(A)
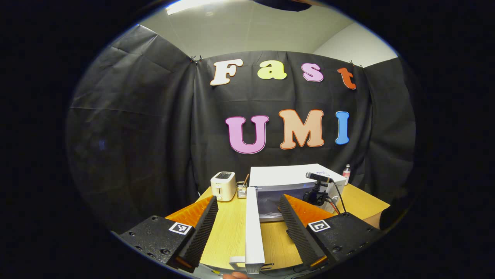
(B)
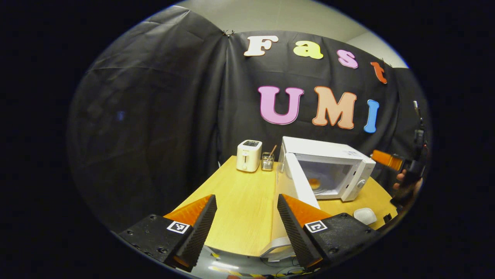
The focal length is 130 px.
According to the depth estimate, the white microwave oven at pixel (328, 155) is 36.2 centimetres from the camera.
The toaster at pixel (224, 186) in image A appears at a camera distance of 63.7 centimetres.
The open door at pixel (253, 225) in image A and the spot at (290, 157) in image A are 70.2 centimetres apart.
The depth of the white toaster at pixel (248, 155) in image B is 64.4 centimetres.
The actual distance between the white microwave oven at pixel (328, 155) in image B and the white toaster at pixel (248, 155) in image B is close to 39.4 centimetres.
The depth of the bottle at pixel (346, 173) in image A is 66.3 centimetres.
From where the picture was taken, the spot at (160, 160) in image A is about 58.4 centimetres away.
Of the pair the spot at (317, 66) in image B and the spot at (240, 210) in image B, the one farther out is the spot at (317, 66) in image B.
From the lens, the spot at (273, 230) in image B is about 26.7 centimetres away.
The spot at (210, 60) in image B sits 65.6 centimetres from the camera.
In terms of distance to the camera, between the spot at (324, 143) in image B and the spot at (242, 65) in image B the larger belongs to the spot at (242, 65) in image B.
